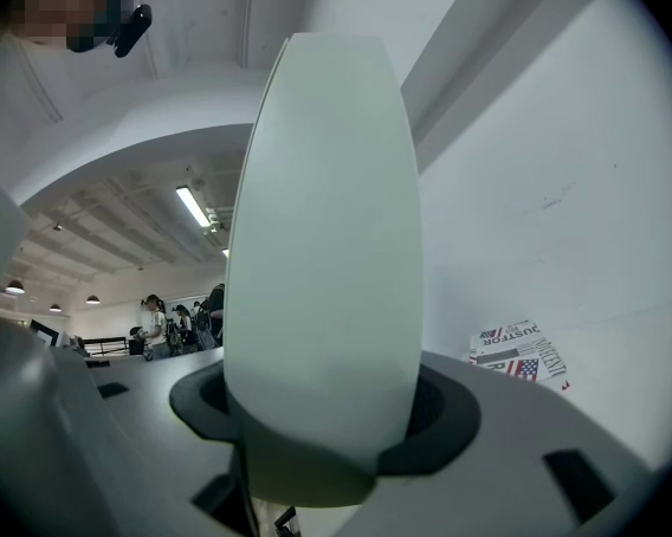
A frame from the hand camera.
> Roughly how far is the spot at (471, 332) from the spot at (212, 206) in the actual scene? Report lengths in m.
3.585 m
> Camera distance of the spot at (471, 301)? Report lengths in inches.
19.2 in
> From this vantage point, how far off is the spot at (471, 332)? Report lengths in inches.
19.6 in
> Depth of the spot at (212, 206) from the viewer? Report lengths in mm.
2606 mm
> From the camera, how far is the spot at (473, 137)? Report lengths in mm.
343 mm
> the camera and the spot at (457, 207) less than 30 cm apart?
no
